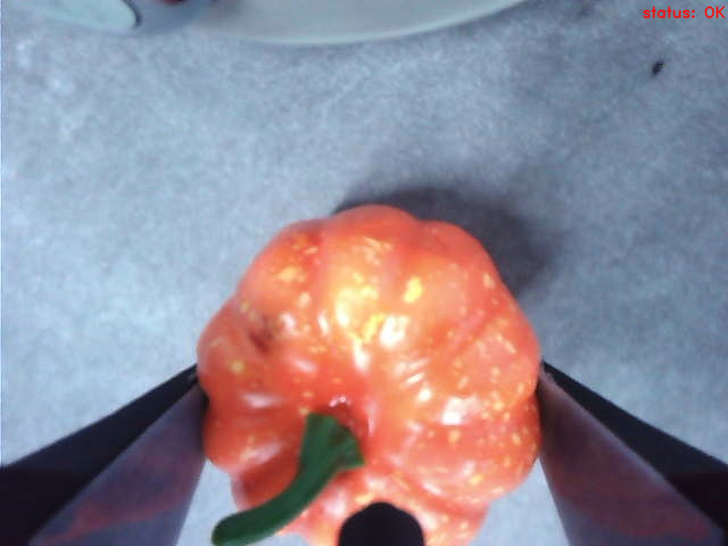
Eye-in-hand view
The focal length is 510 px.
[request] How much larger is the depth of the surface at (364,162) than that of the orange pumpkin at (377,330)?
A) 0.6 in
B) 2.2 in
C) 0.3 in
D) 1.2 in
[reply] B
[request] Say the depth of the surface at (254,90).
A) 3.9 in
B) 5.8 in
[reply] B
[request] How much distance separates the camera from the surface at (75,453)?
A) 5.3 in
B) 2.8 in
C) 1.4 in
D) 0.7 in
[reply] B
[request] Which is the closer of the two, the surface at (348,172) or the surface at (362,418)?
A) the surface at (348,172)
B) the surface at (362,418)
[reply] B
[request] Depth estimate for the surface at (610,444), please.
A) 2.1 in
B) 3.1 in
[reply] B
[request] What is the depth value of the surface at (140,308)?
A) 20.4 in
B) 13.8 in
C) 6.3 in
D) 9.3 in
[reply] C
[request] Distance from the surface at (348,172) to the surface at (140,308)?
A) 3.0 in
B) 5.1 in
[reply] A
